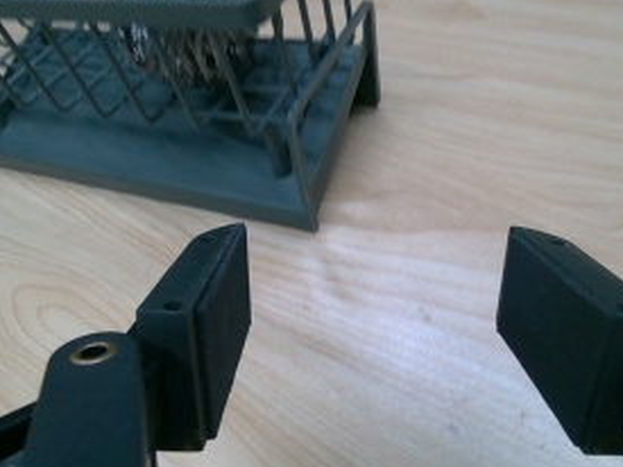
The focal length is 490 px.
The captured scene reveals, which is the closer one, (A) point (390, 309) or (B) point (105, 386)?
(B) point (105, 386)

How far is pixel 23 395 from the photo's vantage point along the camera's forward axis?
199 millimetres

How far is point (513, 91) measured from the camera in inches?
10.00

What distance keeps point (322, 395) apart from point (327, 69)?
0.134 metres

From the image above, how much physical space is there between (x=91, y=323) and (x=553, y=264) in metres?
0.192

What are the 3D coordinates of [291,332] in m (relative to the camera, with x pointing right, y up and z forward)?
(-0.008, -0.038, 0.191)

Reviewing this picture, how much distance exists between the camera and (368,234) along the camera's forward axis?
21.3cm

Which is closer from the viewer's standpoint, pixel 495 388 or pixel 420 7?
pixel 495 388

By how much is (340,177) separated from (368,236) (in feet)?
0.131

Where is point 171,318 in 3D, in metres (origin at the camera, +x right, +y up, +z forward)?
(-0.020, -0.012, 0.072)

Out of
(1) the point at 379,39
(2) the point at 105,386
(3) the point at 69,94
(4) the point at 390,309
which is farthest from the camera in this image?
(1) the point at 379,39

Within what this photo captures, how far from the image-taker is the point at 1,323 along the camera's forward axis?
226 mm

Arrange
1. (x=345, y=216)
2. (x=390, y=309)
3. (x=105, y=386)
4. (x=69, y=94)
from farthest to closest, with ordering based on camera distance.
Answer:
(x=69, y=94) → (x=345, y=216) → (x=390, y=309) → (x=105, y=386)

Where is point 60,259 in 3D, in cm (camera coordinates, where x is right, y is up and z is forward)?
(-12.2, -1.3, 24.4)

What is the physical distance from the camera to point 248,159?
0.231m

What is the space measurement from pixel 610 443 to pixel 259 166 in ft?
0.590

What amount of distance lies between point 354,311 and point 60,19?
15.3 cm

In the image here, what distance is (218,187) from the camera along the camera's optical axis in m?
0.232

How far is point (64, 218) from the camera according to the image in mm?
262

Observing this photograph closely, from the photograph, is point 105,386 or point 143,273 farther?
point 143,273

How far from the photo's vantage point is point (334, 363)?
17.9 centimetres

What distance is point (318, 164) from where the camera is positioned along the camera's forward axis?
0.216 m

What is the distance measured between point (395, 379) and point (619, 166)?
0.452 ft
